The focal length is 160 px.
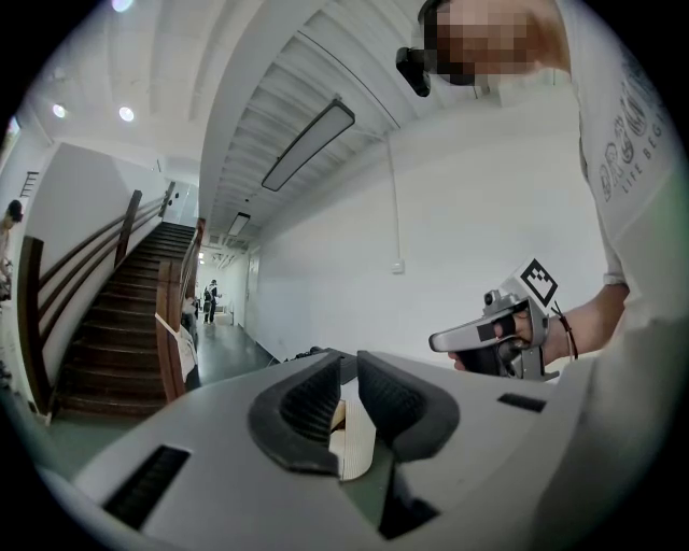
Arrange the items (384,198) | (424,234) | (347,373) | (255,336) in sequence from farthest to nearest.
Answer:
(255,336) > (384,198) > (424,234) > (347,373)

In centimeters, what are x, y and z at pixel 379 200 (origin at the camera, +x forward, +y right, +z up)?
(121.9, 28.0, 58.4)

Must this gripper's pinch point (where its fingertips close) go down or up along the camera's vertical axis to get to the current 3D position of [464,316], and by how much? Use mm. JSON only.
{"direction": "down", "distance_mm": 179}

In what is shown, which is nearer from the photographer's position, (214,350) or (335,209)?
(335,209)

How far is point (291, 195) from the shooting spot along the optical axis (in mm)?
2258

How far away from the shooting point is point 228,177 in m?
1.716

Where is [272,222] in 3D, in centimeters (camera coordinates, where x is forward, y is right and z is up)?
(290.1, -137.5, 99.0)

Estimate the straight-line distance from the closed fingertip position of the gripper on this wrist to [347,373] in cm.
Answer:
64.7

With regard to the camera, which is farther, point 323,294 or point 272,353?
point 272,353

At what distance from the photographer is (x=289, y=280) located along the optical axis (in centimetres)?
210.1

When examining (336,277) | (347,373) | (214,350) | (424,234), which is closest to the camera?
(347,373)

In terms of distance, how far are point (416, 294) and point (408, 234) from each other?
0.400 meters

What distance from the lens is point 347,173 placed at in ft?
5.054

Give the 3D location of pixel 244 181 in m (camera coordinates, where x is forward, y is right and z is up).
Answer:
(1.852, -1.367, 1.271)

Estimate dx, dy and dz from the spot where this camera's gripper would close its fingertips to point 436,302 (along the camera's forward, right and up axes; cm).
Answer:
(74.7, 52.4, -11.7)

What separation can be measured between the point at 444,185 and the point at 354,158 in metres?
1.032

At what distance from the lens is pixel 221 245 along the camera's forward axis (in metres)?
3.880

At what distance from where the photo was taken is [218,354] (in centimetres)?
214.8

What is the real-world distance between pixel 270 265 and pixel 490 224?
2862 millimetres

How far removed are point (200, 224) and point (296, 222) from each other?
6.409 ft

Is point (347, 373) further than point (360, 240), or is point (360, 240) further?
point (360, 240)

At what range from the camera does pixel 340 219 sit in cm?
151.9

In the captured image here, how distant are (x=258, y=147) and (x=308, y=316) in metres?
1.902

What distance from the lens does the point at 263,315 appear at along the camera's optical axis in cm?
271.0

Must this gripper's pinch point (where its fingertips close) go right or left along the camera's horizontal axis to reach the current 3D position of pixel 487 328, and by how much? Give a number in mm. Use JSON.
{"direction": "right", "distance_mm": 155}

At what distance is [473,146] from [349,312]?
4.952ft

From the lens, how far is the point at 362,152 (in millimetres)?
1419
